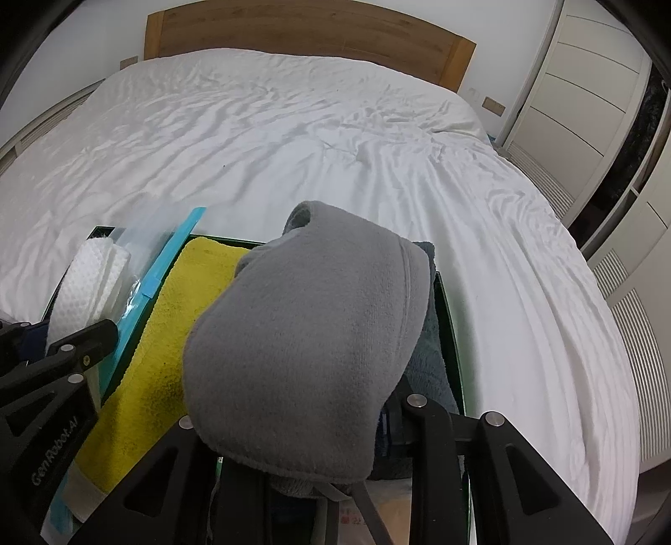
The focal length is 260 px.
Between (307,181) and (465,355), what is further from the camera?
(307,181)

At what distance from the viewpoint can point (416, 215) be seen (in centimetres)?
26.5

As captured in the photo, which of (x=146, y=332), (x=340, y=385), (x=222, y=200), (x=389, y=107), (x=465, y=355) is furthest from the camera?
(x=389, y=107)

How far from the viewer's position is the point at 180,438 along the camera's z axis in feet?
0.185

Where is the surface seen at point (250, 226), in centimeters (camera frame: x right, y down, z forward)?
(-7.2, -4.7, 20.0)

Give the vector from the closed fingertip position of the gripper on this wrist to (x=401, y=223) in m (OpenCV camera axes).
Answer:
(0.061, -0.098, 0.123)

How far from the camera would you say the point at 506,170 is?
454 mm

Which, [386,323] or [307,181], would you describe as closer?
[386,323]

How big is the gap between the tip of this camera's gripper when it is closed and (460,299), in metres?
0.122

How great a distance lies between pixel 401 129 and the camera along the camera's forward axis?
440 millimetres

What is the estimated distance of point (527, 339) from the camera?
192mm

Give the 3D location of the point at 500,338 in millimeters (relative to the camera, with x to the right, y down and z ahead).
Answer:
(133, 45, 183)

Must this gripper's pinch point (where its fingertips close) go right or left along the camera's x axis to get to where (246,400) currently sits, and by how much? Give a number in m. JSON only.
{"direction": "left", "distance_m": 0.023}

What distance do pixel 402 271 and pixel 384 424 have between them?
0.162ft

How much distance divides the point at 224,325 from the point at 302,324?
0.80 inches

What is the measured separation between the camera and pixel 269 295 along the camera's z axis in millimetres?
68

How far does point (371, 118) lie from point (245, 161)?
12.04 inches

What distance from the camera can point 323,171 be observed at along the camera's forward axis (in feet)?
0.918

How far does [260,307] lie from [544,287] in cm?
35.4

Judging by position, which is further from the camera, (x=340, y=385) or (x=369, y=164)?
(x=369, y=164)

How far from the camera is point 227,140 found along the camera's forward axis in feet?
0.973

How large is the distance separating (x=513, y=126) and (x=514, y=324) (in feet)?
5.526

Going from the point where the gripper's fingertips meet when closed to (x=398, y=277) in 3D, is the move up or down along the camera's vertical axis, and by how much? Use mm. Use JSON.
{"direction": "up", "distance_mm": 39}

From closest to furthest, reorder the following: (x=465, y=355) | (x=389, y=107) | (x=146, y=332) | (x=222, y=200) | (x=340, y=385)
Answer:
(x=340, y=385), (x=146, y=332), (x=465, y=355), (x=222, y=200), (x=389, y=107)

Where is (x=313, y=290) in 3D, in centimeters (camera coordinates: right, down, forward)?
(-0.7, 0.2, 7.0)

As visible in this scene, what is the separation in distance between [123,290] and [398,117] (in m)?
0.614

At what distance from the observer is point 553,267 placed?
12.07 inches
